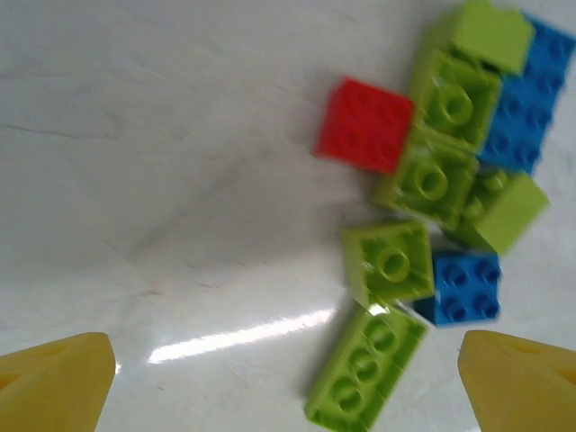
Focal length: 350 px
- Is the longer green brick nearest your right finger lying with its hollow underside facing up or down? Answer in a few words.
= Hollow underside facing up
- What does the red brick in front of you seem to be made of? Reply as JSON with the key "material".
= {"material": "plastic"}
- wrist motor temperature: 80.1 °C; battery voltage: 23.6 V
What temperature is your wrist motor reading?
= My wrist motor is reading 80.1 °C.
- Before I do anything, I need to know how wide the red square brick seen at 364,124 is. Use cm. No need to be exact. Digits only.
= 3
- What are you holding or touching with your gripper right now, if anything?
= My gripper is open and isn't holding anything.
